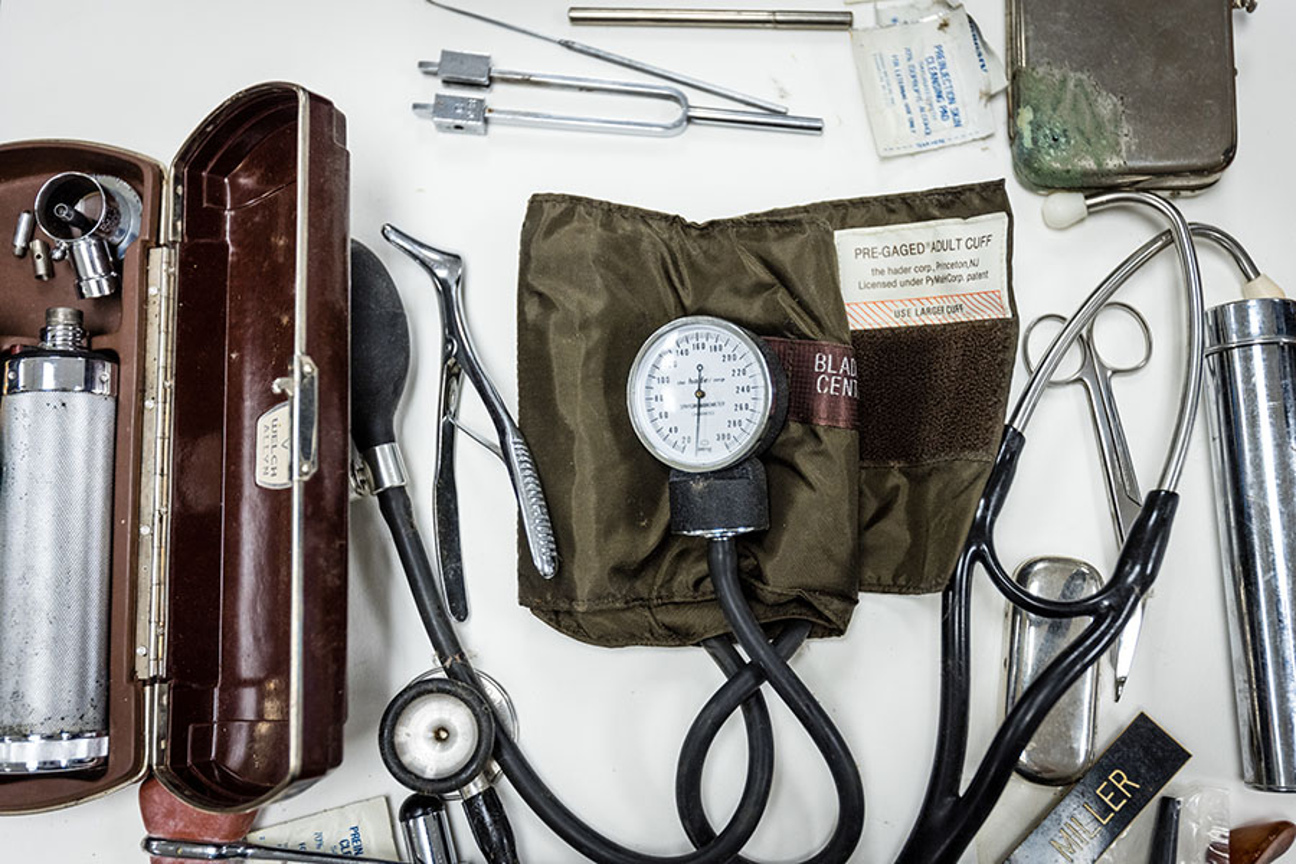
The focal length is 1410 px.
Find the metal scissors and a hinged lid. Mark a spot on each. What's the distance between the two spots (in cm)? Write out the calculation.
Metal scissors: pixel (1109, 442), depth ≈ 46.7 cm
Hinged lid: pixel (252, 452), depth ≈ 42.8 cm
Difference across the image ≈ 27.4 cm
Depth difference = 46.7 - 42.8 = 3.9 cm
Total distance = √(difference across the image² + depth difference²) = √(27.4² + 3.9²) = 27.7 cm
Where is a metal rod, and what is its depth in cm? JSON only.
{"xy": [712, 18], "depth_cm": 49.4}
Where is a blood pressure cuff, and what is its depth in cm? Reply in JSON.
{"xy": [820, 458], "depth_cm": 43.6}
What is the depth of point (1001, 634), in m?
0.47
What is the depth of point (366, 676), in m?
0.46
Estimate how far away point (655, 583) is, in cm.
44.3
